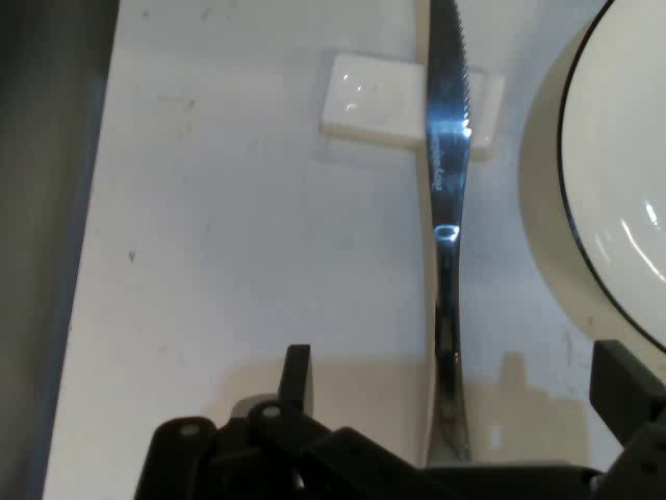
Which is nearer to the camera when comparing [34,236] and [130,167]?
[130,167]

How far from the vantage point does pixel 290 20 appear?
0.933 feet

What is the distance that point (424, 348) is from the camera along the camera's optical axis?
263 mm

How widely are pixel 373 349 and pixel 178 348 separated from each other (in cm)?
8.8

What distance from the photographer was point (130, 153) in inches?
11.57

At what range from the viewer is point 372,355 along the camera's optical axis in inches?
10.49

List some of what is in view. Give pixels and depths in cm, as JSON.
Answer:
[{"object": "knife", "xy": [445, 240], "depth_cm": 25.6}, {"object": "plate", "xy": [613, 207], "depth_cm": 24.1}]

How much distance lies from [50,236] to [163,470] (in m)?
0.24

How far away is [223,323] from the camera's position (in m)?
0.28

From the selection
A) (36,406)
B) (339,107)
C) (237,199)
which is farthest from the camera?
(36,406)

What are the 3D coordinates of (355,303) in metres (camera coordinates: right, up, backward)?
(0.009, -0.023, -0.269)

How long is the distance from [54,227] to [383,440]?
19.3 cm

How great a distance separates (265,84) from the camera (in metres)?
0.28

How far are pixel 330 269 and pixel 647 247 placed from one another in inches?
4.92

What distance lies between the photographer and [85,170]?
320 millimetres

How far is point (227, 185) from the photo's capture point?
0.932 feet

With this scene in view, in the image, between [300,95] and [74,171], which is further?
[74,171]

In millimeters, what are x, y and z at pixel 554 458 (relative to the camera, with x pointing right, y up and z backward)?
(87, -83, -251)
